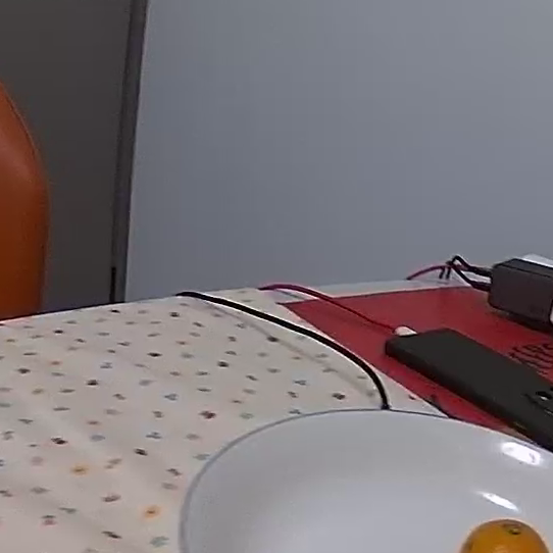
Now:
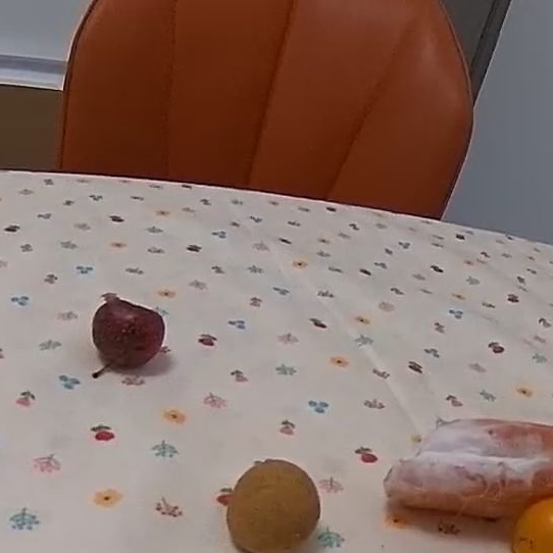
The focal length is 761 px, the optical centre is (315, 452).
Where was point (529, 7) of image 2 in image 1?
[160, 41]
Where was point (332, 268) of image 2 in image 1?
out of view
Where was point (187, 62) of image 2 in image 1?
out of view
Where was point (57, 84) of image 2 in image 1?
out of view
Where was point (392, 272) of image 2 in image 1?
out of view
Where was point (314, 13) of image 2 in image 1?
out of view
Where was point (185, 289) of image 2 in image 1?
out of view
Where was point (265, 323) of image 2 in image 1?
out of view
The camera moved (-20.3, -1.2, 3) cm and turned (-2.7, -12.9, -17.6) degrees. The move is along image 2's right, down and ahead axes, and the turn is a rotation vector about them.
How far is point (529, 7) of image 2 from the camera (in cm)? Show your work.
Match in image 1: (160, 41)
Lens distortion: too large to triangulate
Depth by eye ≈ 157.3 cm
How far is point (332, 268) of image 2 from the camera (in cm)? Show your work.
Match in image 1: out of view, so can't triangulate
Depth by eye ≈ 37.1 cm
